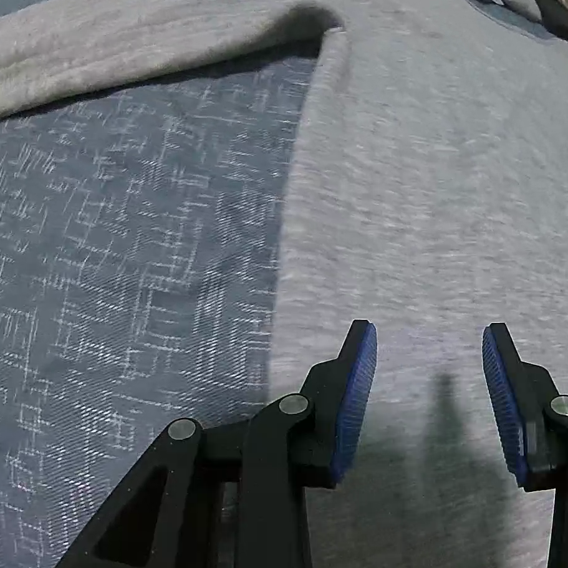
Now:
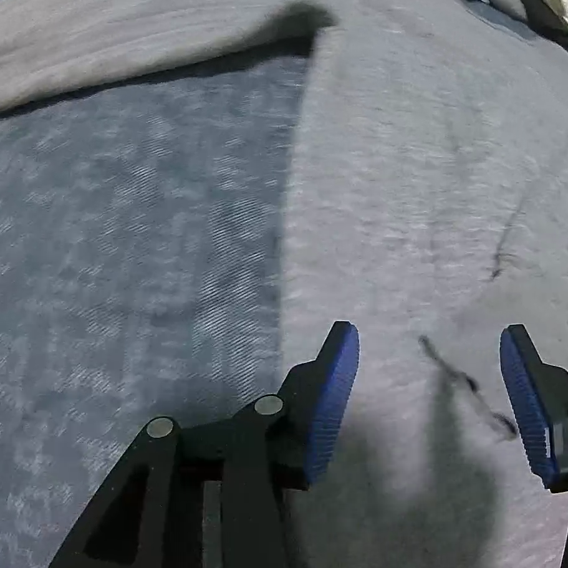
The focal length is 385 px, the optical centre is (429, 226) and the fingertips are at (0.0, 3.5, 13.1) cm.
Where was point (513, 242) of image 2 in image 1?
[517, 233]
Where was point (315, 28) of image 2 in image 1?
[323, 30]
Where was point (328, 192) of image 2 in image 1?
[329, 183]
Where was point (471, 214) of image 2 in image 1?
[472, 205]
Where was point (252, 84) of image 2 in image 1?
[261, 83]
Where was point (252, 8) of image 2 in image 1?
[262, 13]
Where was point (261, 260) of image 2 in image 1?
[262, 246]
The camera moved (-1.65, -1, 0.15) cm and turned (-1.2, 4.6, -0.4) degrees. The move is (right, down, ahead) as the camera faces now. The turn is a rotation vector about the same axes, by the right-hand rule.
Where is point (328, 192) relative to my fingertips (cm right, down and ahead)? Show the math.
Same point in image 1: (329, 183)
Lens distortion: small
Without the rotation = (329, 183) rotated by (1.2, -4.6, 0.4) degrees = (295, 173)
Parallax in x = 295 - 328 = -33 px
Pixels from centre = 295 - 429 = -134 px
Depth = (focal length * move right - pixels from centre * move ahead) / parallax = (385 * (-1.65) - (-134) * 0.15) / (-33) = (-635.25 - (-20.1)) / (-33) = -615.15 / (-33) = 18.6 cm
Right of the camera = (x - centre x) * depth / focal length = (328 - 429) * 18.6 / 385 = -4.9 cm
Down from the camera = (y - centre y) * depth / focal length = (192 - 226) * 18.6 / 385 = -1.6 cm
From the fingertips = (right, down, depth) - fingertips = (-4.9, -1.6, 18.6) - (0.0, 3.5, 13.1) = (-4.9, -5.1, 5.5) cm
If I closed now, would that point be between the fingertips? no
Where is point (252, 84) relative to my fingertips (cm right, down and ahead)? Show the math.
Same point in image 1: (261, 83)
Lens distortion: large, but it mostly cancels out here
Without the rotation = (261, 83) rotated by (1.2, -4.6, 0.4) degrees = (222, 66)
Parallax in x = 222 - 252 = -30 px
Pixels from centre = 222 - 429 = -207 px
Depth = (focal length * move right - pixels from centre * move ahead) / parallax = (385 * (-1.65) - (-207) * 0.15) / (-30) = (-635.25 - (-31.05)) / (-30) = -604.2 / (-30) = 20.1 cm
Right of the camera ≈ -10.5 cm
Down from the camera ≈ -8.5 cm
From the fingertips = (right, down, depth) - fingertips = (-10.5, -8.5, 20.1) - (0.0, 3.5, 13.1) = (-10.5, -12.0, 7.0) cm
If I closed now, would that point be between the fingertips? no
